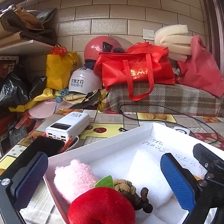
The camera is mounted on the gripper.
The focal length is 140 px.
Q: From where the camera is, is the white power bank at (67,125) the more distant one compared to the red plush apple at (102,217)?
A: Yes.
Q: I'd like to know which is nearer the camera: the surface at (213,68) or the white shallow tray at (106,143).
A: white shallow tray at (106,143)
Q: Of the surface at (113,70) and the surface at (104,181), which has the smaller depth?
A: surface at (104,181)
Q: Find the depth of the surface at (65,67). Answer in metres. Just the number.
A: 0.732
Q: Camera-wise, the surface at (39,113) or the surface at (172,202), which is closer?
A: surface at (172,202)
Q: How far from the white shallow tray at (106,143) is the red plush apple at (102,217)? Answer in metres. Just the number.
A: 0.171
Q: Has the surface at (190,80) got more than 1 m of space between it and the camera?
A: No.
